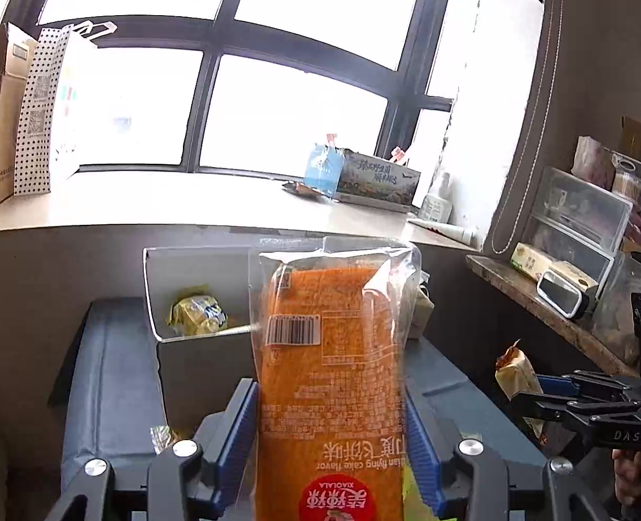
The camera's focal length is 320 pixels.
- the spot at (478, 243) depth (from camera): 85.4 cm.
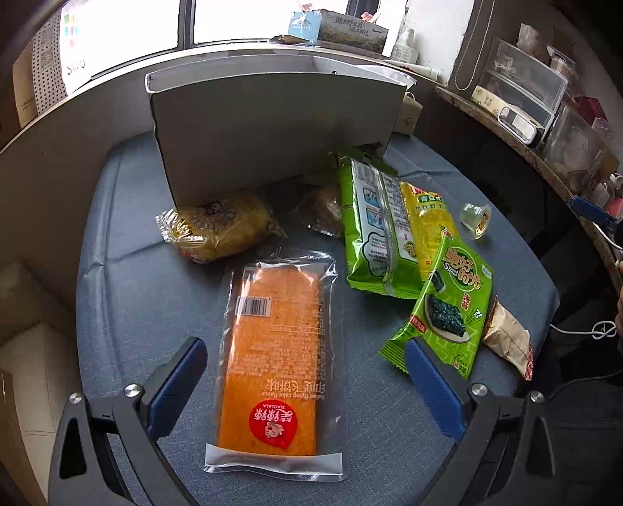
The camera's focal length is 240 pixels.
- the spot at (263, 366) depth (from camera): 12.8 cm.
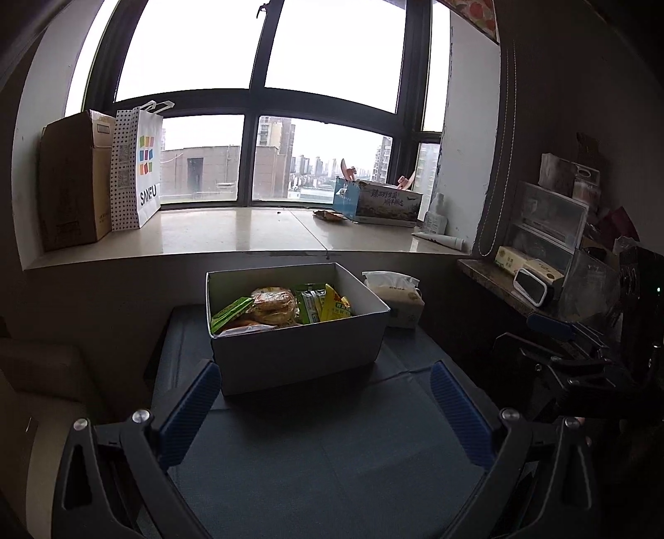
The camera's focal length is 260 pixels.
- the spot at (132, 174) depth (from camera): 55.6 cm.
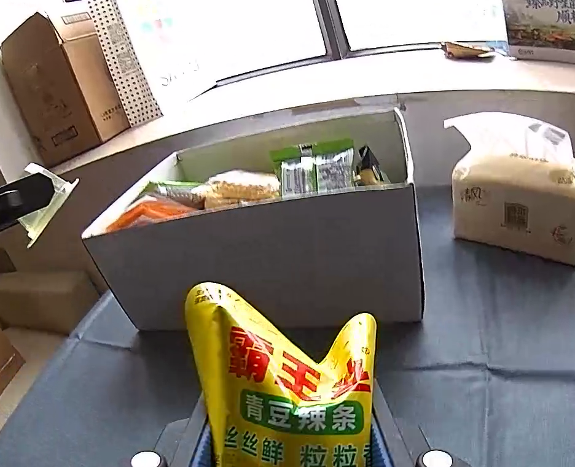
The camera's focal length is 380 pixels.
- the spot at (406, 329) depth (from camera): 28.2 cm.
